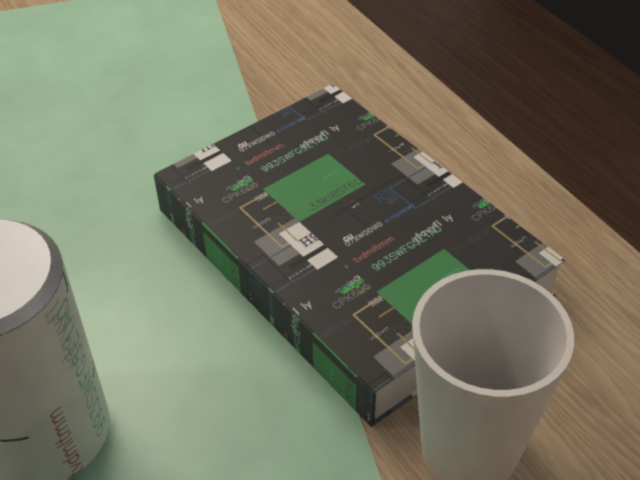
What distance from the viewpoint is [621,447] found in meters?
0.469

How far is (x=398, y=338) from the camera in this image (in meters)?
0.477

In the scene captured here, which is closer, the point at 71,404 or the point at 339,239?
the point at 71,404

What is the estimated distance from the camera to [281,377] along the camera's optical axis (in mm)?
498

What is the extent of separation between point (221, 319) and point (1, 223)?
152 millimetres

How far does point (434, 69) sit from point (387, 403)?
1.547 meters

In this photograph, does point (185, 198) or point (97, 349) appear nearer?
point (97, 349)

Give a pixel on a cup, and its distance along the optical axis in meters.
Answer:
(486, 352), 0.453 meters

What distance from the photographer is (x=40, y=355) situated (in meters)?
0.391

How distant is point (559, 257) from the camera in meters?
0.513

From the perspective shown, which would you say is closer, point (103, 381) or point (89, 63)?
point (103, 381)

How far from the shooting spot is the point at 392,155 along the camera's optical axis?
1.872ft

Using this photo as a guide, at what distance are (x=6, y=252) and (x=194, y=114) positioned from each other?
0.271m

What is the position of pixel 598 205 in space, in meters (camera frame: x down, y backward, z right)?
(-0.060, -1.678, 0.486)

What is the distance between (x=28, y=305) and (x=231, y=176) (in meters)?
0.204

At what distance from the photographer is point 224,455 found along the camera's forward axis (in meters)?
0.467

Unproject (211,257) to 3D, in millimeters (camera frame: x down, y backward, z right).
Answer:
(10, -549, -62)

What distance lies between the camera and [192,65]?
2.243 ft
